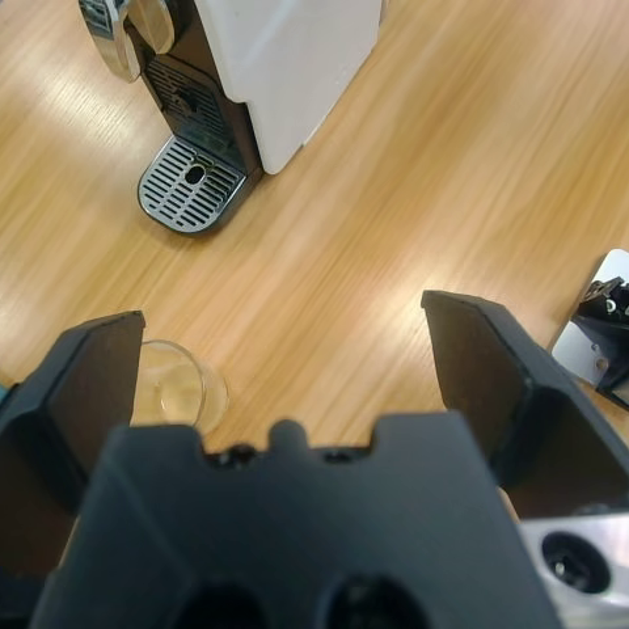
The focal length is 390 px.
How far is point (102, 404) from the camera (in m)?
0.096
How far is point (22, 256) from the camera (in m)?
0.373
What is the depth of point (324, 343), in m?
0.330
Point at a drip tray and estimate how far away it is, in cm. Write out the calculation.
Position in the image: (186, 189)
Edge pixels: (166, 224), (208, 153)
Size in pixels = √((208 − 166)² + (224 − 153)²) = 82 px
Actual size ≈ 7.3 cm
Distance = focal length × actual size ÷ size in pixels = 390 × 7.3 ÷ 82 = 34.7 cm
